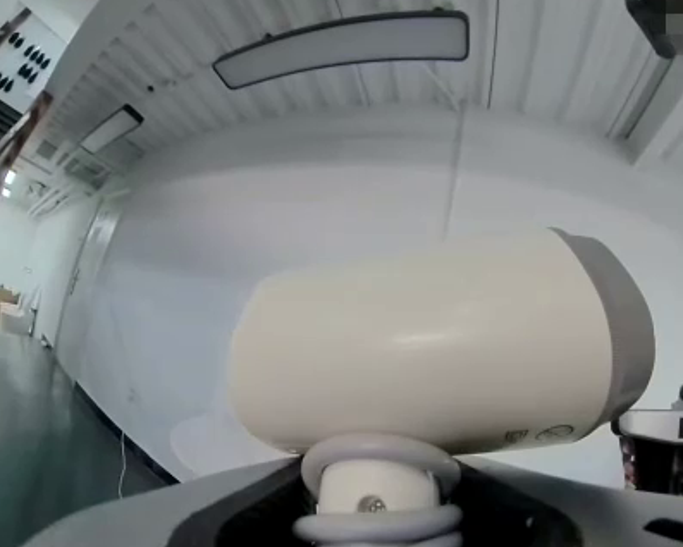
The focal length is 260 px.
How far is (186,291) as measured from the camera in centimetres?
157.0

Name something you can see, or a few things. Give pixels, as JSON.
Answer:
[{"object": "hair dryer", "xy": [424, 348]}]

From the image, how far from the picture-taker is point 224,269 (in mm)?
1505

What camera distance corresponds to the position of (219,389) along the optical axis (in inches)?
47.97

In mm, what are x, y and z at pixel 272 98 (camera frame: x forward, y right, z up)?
(1780, -509, 1275)

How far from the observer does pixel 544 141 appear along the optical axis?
3.733ft

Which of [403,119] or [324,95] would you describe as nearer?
[403,119]

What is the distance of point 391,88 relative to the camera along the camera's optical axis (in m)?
1.473

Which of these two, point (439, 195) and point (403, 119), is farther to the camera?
point (403, 119)

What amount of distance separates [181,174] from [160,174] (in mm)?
442

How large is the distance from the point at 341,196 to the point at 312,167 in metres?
0.335

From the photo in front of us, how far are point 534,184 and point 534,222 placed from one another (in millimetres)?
225

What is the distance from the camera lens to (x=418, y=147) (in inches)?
53.72

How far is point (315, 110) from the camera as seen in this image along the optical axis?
5.921 feet

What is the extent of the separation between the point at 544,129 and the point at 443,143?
604 millimetres

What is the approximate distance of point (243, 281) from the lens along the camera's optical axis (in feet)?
4.636

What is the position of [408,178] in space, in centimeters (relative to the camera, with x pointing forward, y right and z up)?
(130.1, 33.1, 49.6)

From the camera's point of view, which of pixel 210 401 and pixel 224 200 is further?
pixel 224 200
